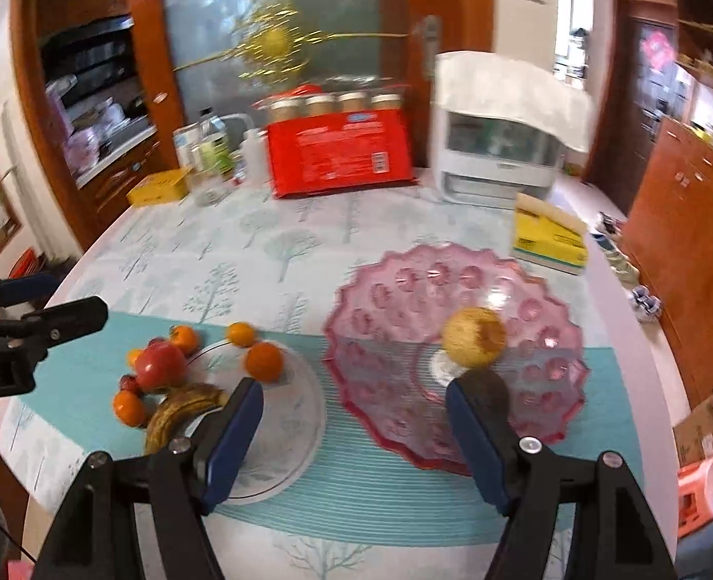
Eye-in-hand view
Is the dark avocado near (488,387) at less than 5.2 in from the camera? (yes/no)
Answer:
no
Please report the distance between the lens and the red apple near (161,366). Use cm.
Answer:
about 28.2 cm
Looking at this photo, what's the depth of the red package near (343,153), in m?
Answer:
about 0.556 m
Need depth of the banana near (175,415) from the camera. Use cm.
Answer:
about 27.0 cm
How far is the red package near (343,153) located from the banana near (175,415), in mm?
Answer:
about 515 mm
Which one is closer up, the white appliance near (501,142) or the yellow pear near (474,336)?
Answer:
the yellow pear
